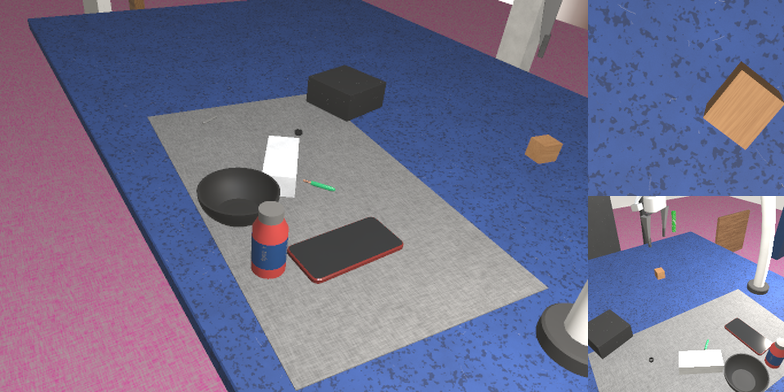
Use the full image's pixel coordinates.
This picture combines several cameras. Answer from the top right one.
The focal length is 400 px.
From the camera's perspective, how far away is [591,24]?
291 mm

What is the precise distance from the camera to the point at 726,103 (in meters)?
0.257

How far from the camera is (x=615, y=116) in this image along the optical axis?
0.306 m

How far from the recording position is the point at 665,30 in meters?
0.286

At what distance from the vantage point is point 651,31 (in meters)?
0.287

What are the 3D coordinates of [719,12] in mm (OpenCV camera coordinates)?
(23, -60, 278)

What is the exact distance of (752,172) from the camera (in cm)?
30.4

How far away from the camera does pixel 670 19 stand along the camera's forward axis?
0.930 ft

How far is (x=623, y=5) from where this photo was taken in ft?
0.935
